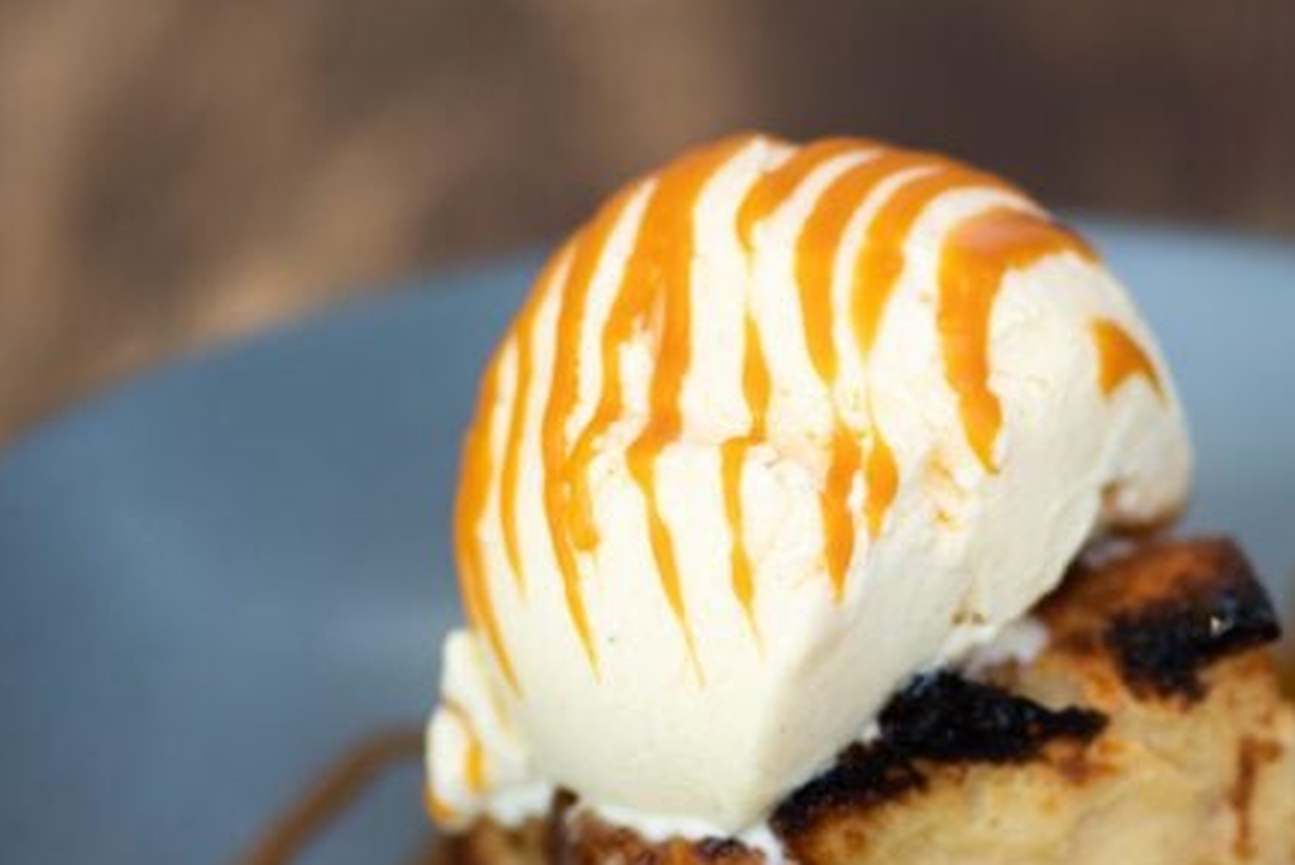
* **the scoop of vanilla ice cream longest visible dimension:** 78 mm
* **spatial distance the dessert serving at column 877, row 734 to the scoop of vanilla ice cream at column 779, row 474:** 27 mm
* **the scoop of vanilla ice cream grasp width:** 52 mm
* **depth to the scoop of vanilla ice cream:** 509 mm
